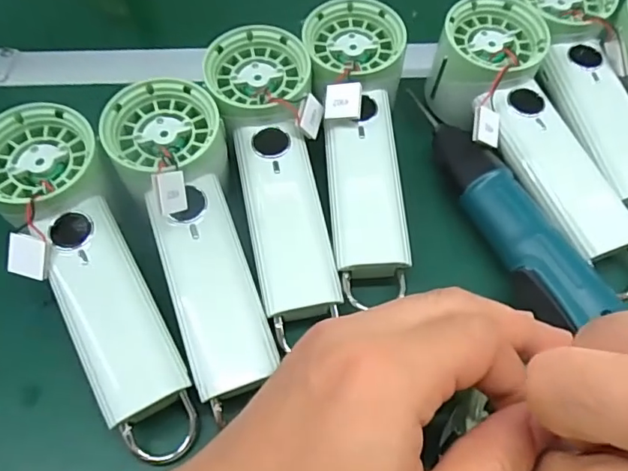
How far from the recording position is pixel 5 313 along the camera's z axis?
28.7cm

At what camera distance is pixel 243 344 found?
0.252 meters

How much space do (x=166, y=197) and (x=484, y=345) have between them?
0.165 metres

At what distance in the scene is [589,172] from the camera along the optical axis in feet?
0.990

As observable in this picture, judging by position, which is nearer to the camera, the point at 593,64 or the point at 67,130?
the point at 67,130

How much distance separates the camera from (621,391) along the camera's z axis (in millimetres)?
125

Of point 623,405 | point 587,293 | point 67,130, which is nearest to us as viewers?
point 623,405

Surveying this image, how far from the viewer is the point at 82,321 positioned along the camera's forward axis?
253mm

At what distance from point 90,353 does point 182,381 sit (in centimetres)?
4.5

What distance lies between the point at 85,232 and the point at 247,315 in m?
0.095

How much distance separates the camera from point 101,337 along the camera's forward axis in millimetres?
248

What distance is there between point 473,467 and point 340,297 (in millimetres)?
127

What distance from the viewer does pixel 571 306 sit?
0.250 m

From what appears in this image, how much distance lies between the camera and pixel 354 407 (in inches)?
5.49

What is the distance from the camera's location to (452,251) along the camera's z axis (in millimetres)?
321

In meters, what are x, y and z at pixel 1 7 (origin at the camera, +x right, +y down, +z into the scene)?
(-0.473, -0.346, 0.807)

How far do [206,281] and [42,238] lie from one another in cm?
8.4

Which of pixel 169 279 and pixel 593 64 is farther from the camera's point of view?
pixel 593 64

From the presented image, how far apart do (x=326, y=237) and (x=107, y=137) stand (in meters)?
0.127

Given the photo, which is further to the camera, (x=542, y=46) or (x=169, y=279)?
(x=542, y=46)

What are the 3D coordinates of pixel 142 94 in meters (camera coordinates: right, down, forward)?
(-0.096, -0.079, 0.297)

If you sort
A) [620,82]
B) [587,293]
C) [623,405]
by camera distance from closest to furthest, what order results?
[623,405] < [587,293] < [620,82]

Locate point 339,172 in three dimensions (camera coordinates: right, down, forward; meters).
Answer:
(0.014, -0.036, 0.302)
